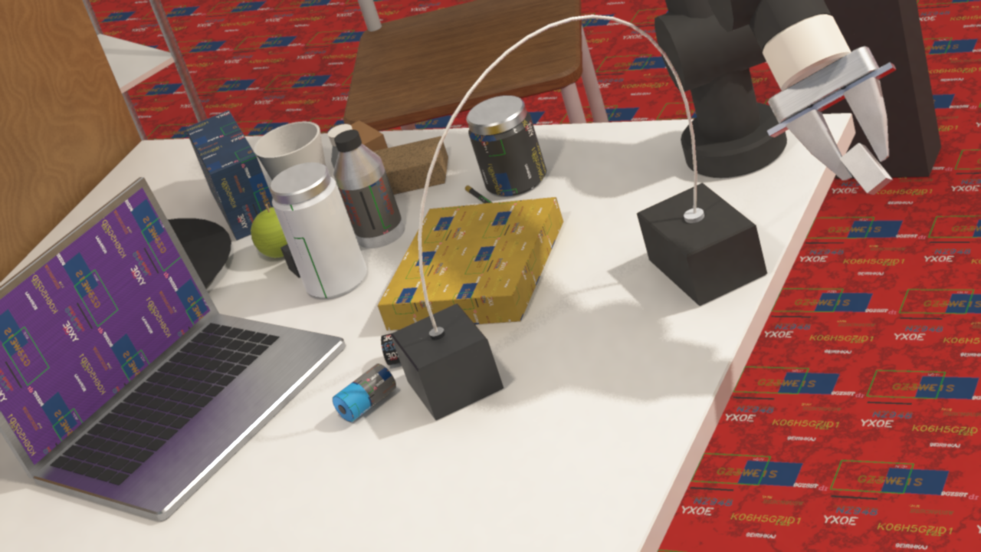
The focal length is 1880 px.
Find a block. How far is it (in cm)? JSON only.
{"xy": [866, 169], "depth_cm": 168.7}
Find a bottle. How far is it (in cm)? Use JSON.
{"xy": [366, 192], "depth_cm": 218.9}
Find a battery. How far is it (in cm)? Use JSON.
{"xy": [364, 392], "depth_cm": 192.8}
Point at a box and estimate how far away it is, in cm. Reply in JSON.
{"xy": [414, 165], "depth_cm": 230.8}
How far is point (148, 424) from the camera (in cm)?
201.5
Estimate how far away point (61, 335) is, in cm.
202.2
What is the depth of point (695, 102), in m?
2.14
